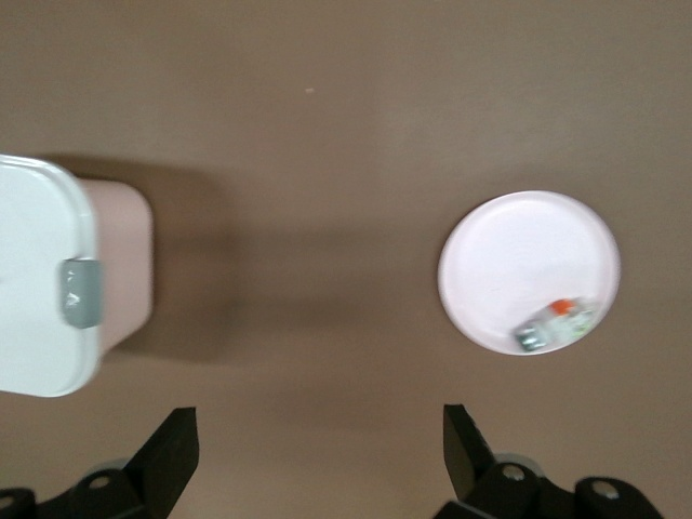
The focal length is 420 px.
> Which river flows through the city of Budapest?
The Danube
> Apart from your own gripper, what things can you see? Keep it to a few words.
A lidded container, a round white plate, and a small clear item with an orange part
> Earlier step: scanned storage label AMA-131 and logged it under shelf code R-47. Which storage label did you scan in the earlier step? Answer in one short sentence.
The storage label scanned was AMA-131.
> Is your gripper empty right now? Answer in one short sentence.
Yes, there is nothing between your gripper's fingers.
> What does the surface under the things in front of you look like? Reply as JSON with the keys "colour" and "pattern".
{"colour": "brown", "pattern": "plain"}
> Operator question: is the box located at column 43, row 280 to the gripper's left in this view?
yes
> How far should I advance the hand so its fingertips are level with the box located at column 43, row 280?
Around 9.2 inches to go.
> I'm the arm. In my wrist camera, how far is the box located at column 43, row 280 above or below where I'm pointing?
The box located at column 43, row 280 is 0.6 inches up.
